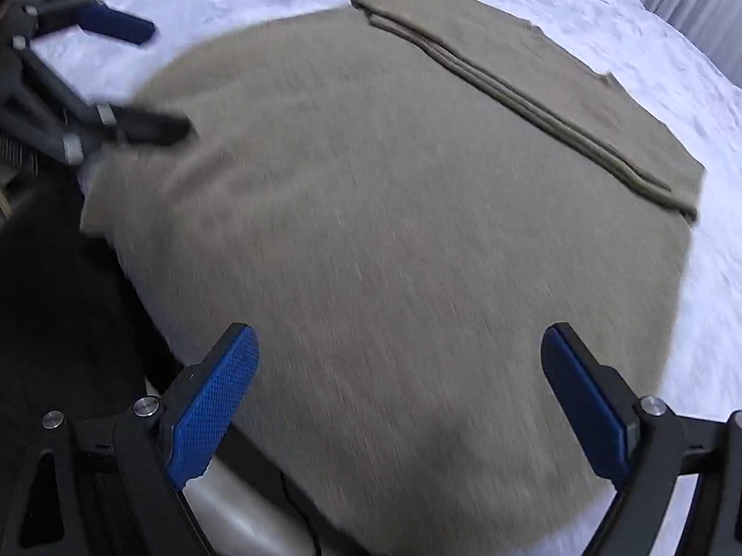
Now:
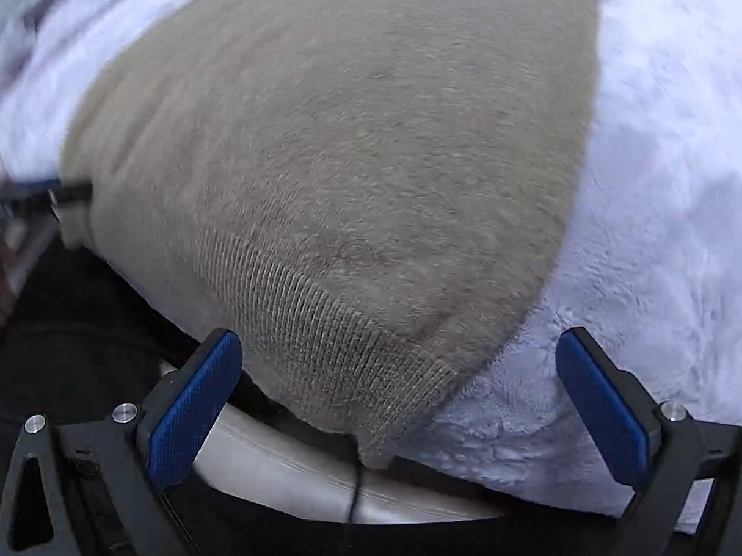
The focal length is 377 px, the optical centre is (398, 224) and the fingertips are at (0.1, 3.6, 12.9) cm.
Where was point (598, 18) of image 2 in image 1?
[678, 301]
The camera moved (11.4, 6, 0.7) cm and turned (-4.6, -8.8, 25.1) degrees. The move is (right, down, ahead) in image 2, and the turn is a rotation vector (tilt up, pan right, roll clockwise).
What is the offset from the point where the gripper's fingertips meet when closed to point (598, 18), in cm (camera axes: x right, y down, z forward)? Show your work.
In image 1: (678, 301)
Lens distortion: too large to triangulate
Depth by eye ≈ 17.3 cm
Right of the camera ≈ 11.8 cm
Down from the camera ≈ -12.2 cm
Offset = (right, down, depth) − fingertips = (11.8, -12.2, 17.3) − (0.1, 3.6, 12.9) = (11.7, -15.8, 4.4) cm
Between the fingers? no
